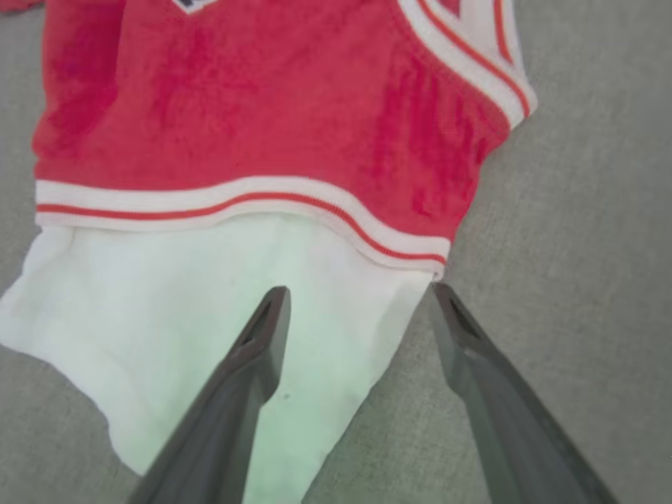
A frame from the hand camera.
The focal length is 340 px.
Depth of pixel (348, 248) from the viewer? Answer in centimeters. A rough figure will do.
14

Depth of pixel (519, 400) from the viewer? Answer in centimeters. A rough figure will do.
6

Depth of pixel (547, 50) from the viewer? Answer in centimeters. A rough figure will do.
15

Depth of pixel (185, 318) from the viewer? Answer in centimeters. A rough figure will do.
14

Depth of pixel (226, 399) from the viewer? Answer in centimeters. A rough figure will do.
7

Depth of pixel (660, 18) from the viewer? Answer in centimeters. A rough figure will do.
15

